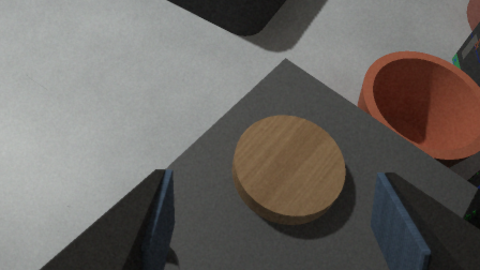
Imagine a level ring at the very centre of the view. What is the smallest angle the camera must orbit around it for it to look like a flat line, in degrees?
58°
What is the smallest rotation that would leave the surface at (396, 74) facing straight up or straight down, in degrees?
81°
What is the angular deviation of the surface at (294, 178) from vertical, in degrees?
90°
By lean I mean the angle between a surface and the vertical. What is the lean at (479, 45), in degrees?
0°
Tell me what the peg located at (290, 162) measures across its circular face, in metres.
0.042 metres
